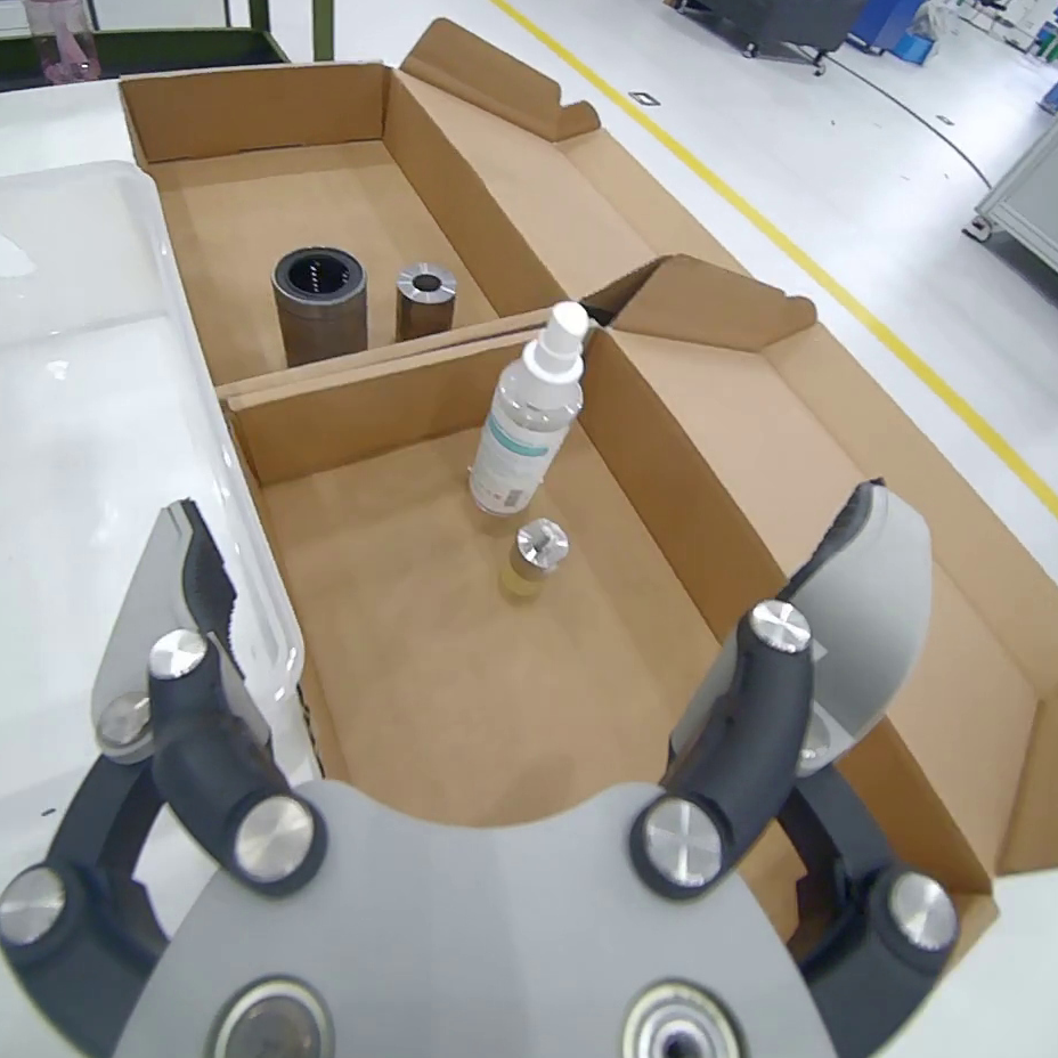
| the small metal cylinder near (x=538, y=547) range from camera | 0.267 m. |
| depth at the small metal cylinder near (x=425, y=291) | 0.359 m. |
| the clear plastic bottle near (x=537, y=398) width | 0.038 m. |
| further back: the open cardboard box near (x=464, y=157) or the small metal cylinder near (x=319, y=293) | The open cardboard box. |
